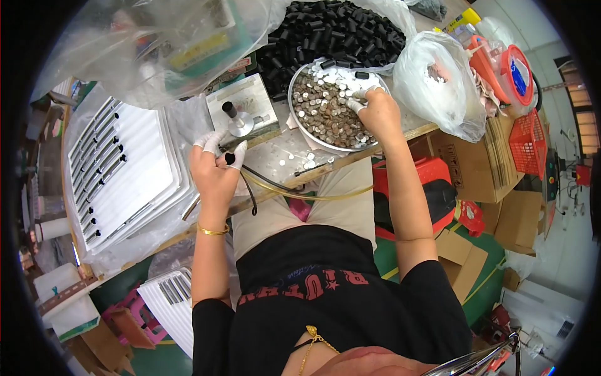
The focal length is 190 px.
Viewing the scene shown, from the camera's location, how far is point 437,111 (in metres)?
0.342

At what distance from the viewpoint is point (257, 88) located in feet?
1.096

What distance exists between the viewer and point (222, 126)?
32.9 cm

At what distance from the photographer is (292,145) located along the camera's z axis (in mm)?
397

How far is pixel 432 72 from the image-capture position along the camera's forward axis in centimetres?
40.4

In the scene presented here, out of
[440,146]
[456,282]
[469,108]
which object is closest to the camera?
[469,108]

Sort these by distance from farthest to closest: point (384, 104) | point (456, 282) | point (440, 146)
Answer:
point (456, 282), point (440, 146), point (384, 104)

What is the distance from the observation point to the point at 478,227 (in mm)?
1083

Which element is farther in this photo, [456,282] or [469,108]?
[456,282]

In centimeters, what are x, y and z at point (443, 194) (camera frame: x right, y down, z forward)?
(48.5, -0.8, 57.8)

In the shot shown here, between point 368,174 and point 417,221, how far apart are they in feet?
0.821

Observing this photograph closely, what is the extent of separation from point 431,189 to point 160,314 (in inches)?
45.19

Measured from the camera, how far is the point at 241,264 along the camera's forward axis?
42.5cm

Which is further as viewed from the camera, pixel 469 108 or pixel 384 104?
pixel 469 108

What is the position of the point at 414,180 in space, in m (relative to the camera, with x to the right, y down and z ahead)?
(0.182, -0.029, 0.301)

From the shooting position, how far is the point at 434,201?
22.54 inches

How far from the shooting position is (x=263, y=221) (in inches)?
19.40

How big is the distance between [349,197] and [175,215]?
43.0cm

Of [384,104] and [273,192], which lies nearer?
[384,104]

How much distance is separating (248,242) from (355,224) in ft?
0.903

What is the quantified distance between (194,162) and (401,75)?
446mm

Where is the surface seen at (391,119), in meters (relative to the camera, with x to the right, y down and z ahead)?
(0.134, -0.126, 0.279)

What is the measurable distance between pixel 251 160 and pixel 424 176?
23.43 inches
